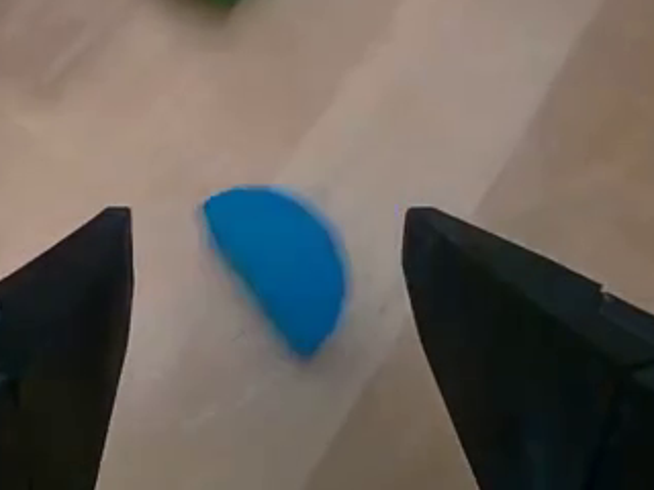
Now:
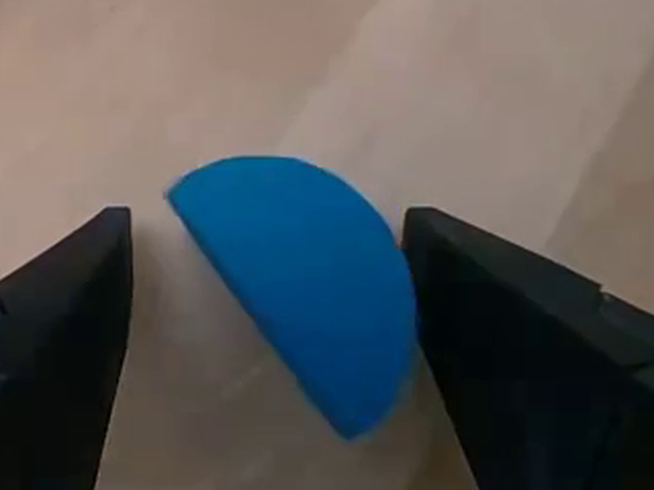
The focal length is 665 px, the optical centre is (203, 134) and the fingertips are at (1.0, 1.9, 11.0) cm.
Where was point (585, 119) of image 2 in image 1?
[483, 165]
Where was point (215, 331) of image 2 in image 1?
[228, 305]
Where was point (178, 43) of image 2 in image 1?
[204, 111]
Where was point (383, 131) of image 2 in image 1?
[346, 170]
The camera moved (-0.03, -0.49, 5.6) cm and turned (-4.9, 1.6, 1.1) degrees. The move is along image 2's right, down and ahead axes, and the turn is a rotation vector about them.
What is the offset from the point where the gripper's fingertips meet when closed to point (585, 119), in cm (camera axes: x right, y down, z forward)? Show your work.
In image 1: (483, 165)
Lens distortion: small
With the camera's turn undone = (483, 165) rotated by (4.9, -1.6, -1.1) degrees = (461, 103)
Parallax in x = 461 - 585 = -124 px
Pixels from centre = 461 - 203 = 258 px
Depth = (focal length × move right - pixels from centre × move ahead) / parallax = (665 × (-0.03) - 258 × 5.6) / (-124) = (-19.95 - 1444.8) / (-124) = -1464.75 / (-124) = 11.8 cm
Right of the camera = (x - centre x) × depth / focal length = (585 - 203) × 11.8 / 665 = 6.8 cm
Down from the camera = (y - centre y) × depth / focal length = (119 - 134) × 11.8 / 665 = -0.3 cm
Offset = (right, down, depth) - fingertips = (6.8, -0.3, 11.8) - (1.0, 1.9, 11.0) = (5.8, -2.2, 0.8) cm
Would closing now pinch that exact spot? no
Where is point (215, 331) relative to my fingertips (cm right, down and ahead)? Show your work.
In image 1: (228, 305)
Lens distortion: small
With the camera's turn undone = (228, 305) rotated by (4.9, -1.6, -1.1) degrees = (212, 245)
Parallax in y = 245 - 331 = -86 px
Pixels from centre = 245 - 134 = 111 px
Depth = (focal length × move down - pixels from centre × move ahead) / parallax = (665 × (-0.49) - 111 × 5.6) / (-86) = (-325.85 - 621.6) / (-86) = -947.45 / (-86) = 11.0 cm
Right of the camera = (x - centre x) × depth / focal length = (215 - 203) × 11.0 / 665 = 0.2 cm
Down from the camera = (y - centre y) × depth / focal length = (331 - 134) × 11.0 / 665 = 3.3 cm
Offset = (right, down, depth) - fingertips = (0.2, 3.3, 11.0) - (1.0, 1.9, 11.0) = (-0.8, 1.4, 0.0) cm
Would closing now pinch that exact spot? maybe
